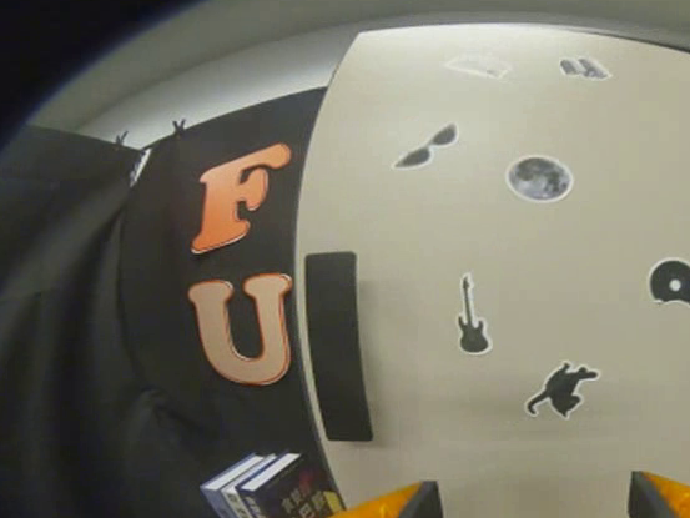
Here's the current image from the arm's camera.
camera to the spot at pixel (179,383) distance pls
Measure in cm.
112.0 cm.
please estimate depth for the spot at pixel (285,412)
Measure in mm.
993 mm.
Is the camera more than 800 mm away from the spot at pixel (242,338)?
Yes.
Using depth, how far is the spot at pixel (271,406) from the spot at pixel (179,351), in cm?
36.0 cm.
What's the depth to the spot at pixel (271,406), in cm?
101.0 cm.
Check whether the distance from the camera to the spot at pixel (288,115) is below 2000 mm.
Yes.
